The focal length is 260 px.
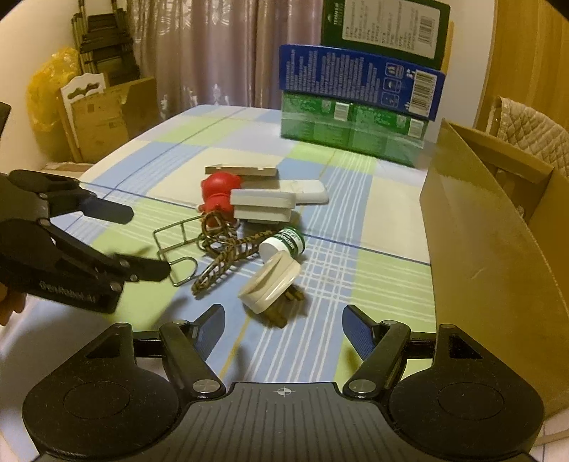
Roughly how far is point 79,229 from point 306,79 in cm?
42.1

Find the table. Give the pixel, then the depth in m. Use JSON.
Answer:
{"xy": [356, 284], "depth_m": 0.237}

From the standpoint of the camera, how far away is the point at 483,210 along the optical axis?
0.150 meters

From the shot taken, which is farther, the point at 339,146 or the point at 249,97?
the point at 249,97

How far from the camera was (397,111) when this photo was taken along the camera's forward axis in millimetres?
376

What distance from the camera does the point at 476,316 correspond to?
0.442 feet

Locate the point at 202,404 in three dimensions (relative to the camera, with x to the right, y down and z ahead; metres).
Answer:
(-0.018, 0.036, 0.050)

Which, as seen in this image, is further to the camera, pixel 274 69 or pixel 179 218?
pixel 274 69

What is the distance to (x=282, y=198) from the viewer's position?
24.4 centimetres

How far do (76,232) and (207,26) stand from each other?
151.0cm

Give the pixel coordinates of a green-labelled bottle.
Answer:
[285,243]

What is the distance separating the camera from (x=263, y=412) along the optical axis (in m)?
0.049

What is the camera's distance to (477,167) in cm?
16.3

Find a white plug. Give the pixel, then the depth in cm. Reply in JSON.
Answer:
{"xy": [270, 284], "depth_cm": 18.6}

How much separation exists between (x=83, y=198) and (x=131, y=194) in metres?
0.172

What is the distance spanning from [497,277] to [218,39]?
166.5 centimetres

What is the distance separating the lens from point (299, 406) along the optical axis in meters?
0.051

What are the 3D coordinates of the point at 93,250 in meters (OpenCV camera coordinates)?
(-0.114, 0.003, 0.130)

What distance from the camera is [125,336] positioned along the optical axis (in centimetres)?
7.3

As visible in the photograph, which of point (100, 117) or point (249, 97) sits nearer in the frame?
point (100, 117)
